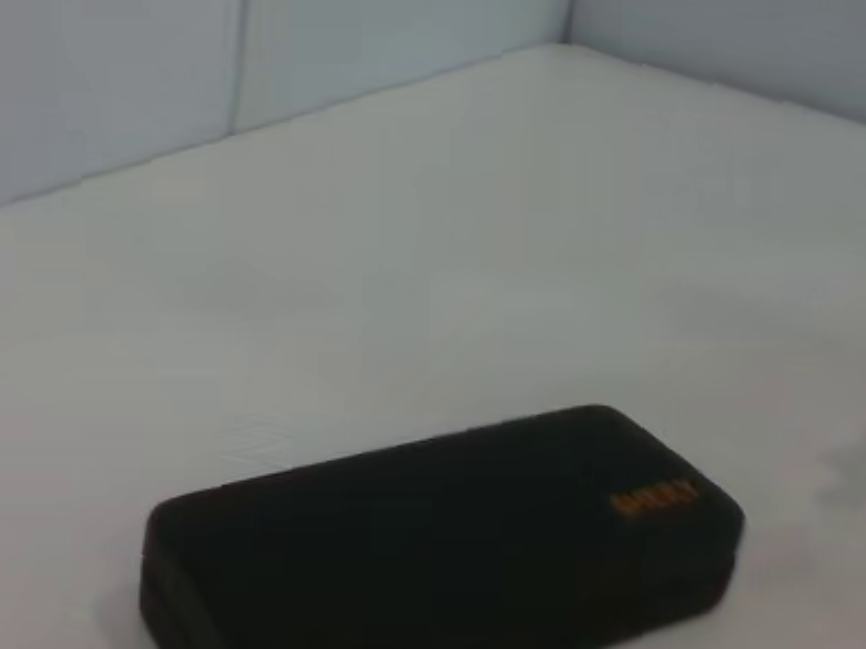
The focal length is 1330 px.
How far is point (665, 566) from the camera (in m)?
0.37
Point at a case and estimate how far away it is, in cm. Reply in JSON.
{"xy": [439, 573], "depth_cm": 33.9}
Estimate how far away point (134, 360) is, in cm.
47.9
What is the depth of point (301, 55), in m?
0.73
